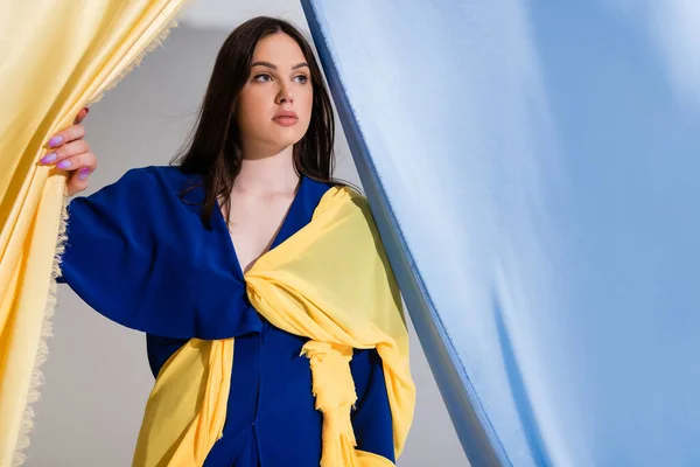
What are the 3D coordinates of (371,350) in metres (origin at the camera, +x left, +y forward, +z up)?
(-0.03, 1.68, -0.19)

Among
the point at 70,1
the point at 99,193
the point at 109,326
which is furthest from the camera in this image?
the point at 109,326

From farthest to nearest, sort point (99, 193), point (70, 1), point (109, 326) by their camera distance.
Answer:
point (109, 326), point (99, 193), point (70, 1)

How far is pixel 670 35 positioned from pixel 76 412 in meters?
1.77

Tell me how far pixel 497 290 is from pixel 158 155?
4.06 ft

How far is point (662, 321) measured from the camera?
1552 millimetres

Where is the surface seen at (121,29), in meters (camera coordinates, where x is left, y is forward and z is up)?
(0.30, 1.37, 0.26)

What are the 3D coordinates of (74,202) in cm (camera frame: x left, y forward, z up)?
(42, 158, 5)

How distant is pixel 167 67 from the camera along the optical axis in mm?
2521

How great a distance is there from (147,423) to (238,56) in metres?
0.59

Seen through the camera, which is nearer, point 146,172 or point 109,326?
point 146,172

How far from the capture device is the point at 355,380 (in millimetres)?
1675

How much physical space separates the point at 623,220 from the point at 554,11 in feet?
1.08

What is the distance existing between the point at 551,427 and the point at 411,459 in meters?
1.24

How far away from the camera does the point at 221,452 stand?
155 cm

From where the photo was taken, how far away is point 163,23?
1.40 metres

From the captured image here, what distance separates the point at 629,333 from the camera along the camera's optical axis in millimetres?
1545

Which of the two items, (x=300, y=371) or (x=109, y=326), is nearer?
(x=300, y=371)

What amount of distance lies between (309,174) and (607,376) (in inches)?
22.9

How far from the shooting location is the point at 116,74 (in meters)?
1.39

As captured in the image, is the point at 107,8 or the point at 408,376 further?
the point at 408,376

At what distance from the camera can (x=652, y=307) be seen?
5.09ft

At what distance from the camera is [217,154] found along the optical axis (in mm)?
1707
